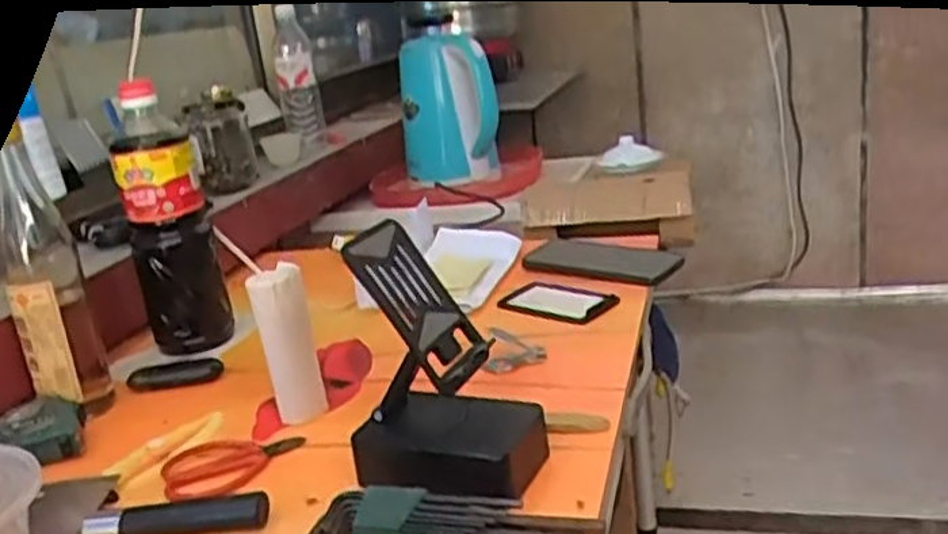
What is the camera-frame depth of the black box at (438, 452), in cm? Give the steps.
Opposite edges: (351, 436), (549, 454)
Physical span across the line of sight ≈ 13.7 cm
Span in pixels = √((549 − 351)² + (454 − 436)²) = 199 px
Focal length ≈ 890 px
Distance from the camera = focal length × physical span / span in pixels = 890 × 13.7 / 199 = 61.3 cm
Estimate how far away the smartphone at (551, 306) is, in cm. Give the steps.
Opposite edges: (497, 306), (619, 299)
Physical span across the line of sight ≈ 12.1 cm
Span in pixels = √((619 − 497)² + (306 − 299)²) = 122 px
Distance from the camera = focal length × physical span / span in pixels = 890 × 12.1 / 122 = 88.3 cm
